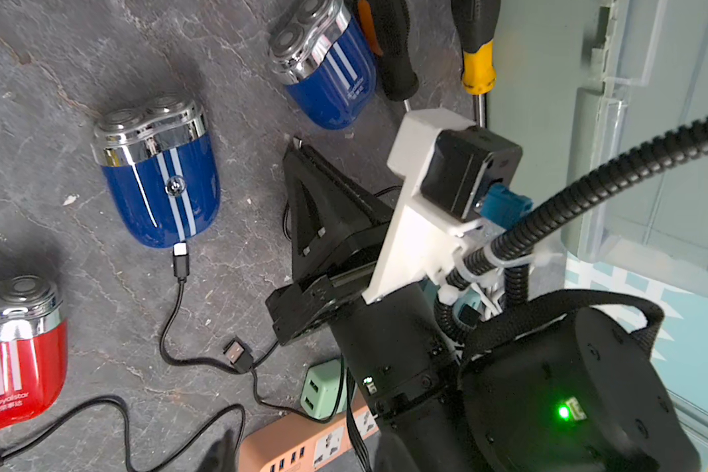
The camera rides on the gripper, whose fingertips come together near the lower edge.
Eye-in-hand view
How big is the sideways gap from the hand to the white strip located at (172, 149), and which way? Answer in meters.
Maybe 0.061 m left.
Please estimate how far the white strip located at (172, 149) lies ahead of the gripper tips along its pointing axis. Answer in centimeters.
14.2 cm ahead.
